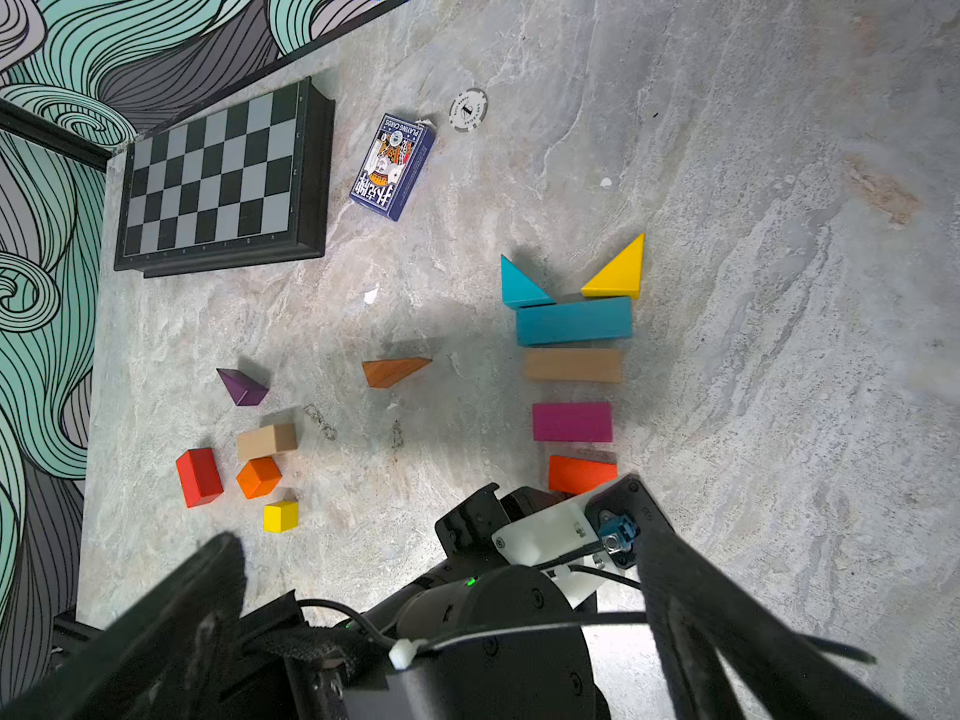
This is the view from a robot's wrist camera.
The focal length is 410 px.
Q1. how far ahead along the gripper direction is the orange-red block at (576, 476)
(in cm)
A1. 18.5 cm or so.

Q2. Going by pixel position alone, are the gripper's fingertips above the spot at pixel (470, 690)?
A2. Yes.

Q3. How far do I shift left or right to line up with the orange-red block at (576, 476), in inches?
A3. 4.3 in right, more or less.

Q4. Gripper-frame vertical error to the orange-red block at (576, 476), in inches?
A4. It's 5.3 in down.

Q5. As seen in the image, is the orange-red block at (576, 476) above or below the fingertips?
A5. In the image, the orange-red block at (576, 476) is above the fingertips.

